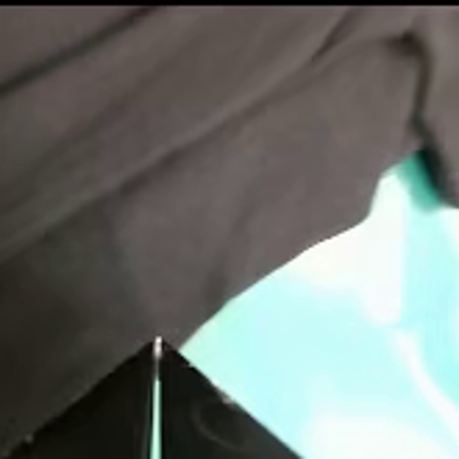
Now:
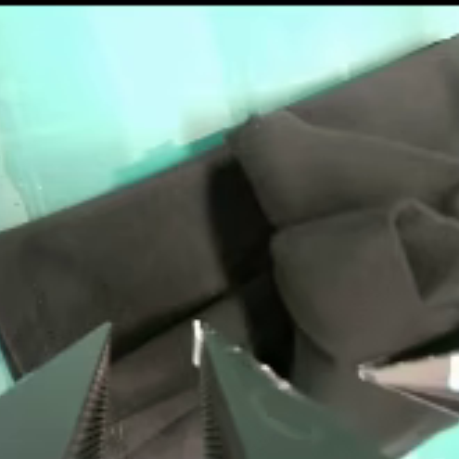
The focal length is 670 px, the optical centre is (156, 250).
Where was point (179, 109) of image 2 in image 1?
out of view
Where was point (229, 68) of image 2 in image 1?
out of view
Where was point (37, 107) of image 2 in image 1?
out of view
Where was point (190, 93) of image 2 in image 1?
out of view
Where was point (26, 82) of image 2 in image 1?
out of view
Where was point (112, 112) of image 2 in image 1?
out of view
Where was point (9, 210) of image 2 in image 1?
out of view
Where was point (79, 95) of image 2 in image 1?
out of view
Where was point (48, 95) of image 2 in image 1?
out of view
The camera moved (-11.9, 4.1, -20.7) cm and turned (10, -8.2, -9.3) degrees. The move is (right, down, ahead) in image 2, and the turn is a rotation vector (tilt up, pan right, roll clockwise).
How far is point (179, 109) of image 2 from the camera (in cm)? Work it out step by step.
In image 1: out of view, so can't triangulate
Depth by eye ≈ 37.2 cm
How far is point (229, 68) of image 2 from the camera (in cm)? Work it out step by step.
In image 1: out of view, so can't triangulate
Depth by eye ≈ 38.7 cm
